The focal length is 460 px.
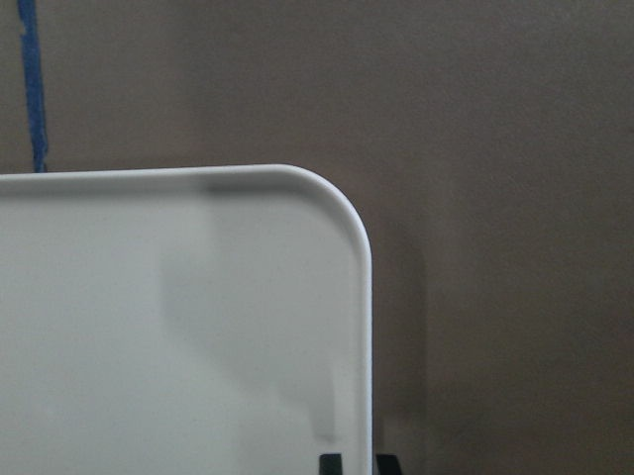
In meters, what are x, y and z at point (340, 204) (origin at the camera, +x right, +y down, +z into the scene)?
(0.008, -0.012, 0.169)

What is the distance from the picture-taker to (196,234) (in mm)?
185

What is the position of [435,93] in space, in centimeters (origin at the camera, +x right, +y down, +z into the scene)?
(4.1, -5.0, 15.9)

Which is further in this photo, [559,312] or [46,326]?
[46,326]

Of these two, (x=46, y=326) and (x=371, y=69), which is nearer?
(x=371, y=69)

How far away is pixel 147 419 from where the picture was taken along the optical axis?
0.628 feet

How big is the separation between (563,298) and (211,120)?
0.476 ft

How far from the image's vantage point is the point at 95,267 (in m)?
0.197

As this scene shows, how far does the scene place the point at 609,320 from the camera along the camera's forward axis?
151mm

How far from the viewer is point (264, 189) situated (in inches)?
6.97

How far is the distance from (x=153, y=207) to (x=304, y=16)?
0.096 meters

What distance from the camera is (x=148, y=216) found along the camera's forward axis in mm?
190

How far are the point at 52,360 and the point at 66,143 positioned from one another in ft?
0.317

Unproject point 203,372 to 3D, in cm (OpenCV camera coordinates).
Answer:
(-4.6, 5.5, 18.6)

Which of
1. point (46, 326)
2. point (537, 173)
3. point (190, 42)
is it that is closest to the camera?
point (537, 173)

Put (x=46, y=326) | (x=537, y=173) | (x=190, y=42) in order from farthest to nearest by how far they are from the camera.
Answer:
(x=46, y=326)
(x=190, y=42)
(x=537, y=173)

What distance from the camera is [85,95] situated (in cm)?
19.8

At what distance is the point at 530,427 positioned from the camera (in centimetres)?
16.2

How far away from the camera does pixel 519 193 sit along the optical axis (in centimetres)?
15.5

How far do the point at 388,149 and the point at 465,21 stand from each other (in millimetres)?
49

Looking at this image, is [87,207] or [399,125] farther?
[87,207]

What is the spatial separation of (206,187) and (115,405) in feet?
0.333

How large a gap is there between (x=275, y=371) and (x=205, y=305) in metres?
0.039
